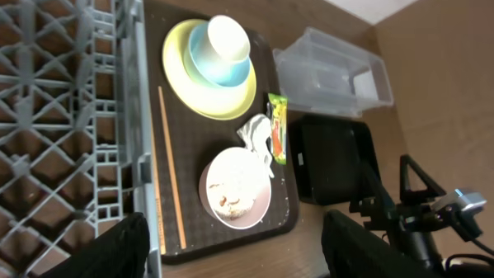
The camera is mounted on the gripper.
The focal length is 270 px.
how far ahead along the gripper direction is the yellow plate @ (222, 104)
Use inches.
About 14.5 inches
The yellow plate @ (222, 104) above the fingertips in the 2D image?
Yes
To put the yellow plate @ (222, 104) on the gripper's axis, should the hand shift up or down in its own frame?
Down
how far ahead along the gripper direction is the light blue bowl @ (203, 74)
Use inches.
About 13.3 inches
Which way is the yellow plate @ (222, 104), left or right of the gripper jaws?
Left
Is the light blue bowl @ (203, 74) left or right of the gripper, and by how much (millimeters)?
Left: 45 millimeters
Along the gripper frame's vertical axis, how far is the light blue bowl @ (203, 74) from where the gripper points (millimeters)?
Down: 33 millimeters
